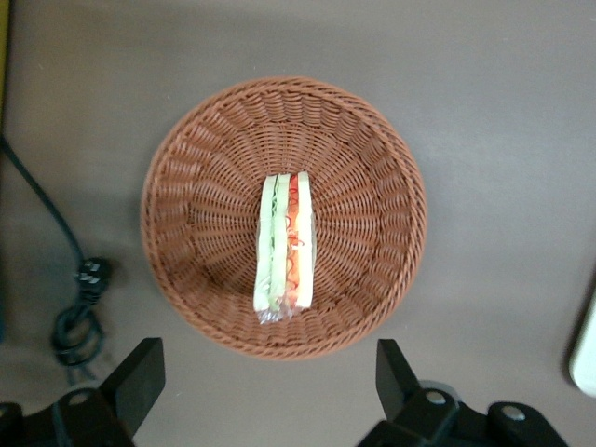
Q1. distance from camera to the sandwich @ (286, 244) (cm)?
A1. approximately 33.1 centimetres

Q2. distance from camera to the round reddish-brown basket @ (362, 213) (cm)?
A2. approximately 40.6 centimetres

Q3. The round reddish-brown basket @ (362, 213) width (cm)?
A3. approximately 29.1 centimetres

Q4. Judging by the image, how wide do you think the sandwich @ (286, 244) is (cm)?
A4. approximately 5.4 centimetres

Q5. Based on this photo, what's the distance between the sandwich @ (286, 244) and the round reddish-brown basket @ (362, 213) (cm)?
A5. approximately 11.6 centimetres

